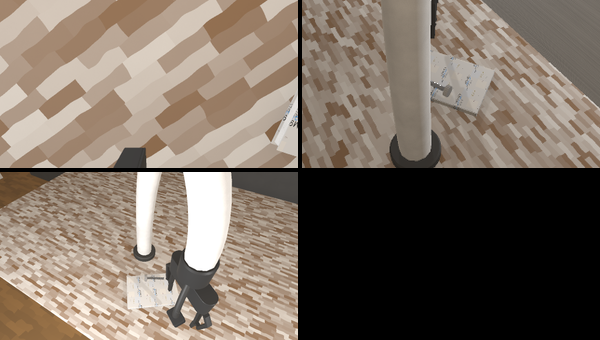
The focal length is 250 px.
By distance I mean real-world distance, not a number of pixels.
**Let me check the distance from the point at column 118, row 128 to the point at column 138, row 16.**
76 millimetres

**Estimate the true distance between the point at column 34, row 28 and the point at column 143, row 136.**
99 millimetres

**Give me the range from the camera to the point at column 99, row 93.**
172 millimetres

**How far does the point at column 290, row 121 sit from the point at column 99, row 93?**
127 millimetres

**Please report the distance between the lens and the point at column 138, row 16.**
159 millimetres

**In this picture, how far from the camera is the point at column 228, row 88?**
163 millimetres

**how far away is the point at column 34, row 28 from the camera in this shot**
167 millimetres

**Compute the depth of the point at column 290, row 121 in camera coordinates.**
154 millimetres

